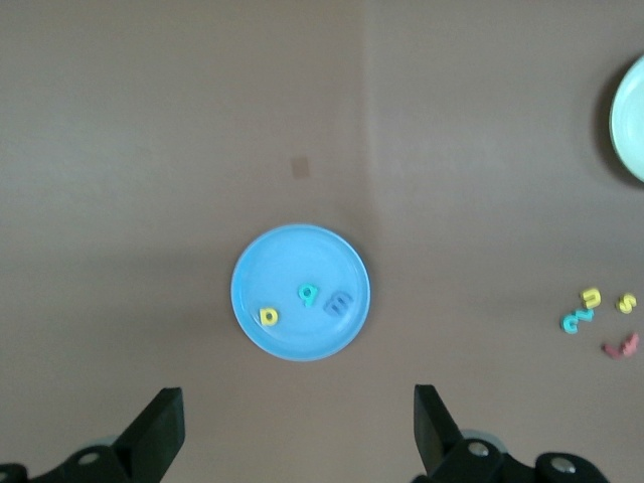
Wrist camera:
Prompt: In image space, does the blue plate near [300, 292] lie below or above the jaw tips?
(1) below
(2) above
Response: 2

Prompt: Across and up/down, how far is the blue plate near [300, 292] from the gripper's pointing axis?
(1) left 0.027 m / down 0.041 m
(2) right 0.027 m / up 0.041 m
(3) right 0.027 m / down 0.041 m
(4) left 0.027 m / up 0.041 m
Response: 1

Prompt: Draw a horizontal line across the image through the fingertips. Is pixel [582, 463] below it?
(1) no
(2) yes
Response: 2

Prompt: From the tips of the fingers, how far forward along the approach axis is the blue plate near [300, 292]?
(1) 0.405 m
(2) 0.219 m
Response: 1

